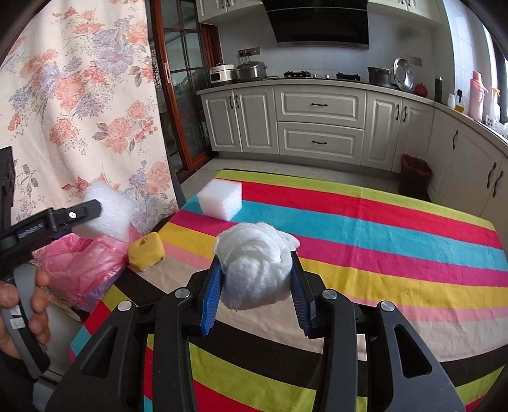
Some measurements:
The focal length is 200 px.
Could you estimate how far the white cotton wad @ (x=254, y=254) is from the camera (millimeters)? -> I'd estimate 102 mm.
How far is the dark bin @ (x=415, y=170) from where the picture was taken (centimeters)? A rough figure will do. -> Roughly 103 cm from the viewpoint.
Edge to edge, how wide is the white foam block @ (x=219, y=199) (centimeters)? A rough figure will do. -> 9 cm, roughly.
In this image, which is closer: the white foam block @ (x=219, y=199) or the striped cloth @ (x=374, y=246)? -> That would be the striped cloth.
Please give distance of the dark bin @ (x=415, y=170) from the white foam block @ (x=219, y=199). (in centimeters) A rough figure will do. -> 141 cm
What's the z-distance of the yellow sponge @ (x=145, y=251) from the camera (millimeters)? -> Approximately 286 mm.
